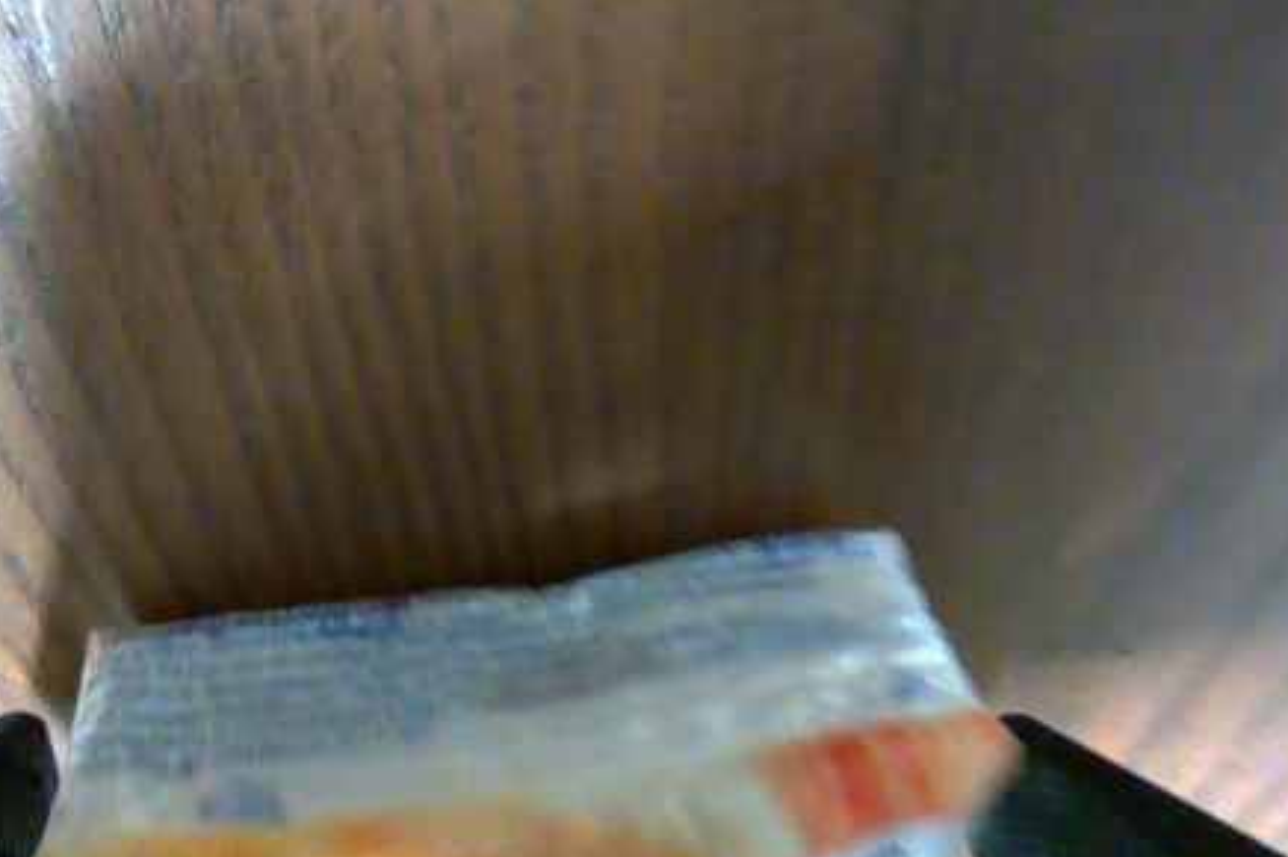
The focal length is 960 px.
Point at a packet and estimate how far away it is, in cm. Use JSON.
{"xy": [660, 760], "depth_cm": 7.0}
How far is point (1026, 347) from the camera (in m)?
0.078
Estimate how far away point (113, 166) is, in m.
0.061
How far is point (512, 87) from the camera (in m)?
0.060
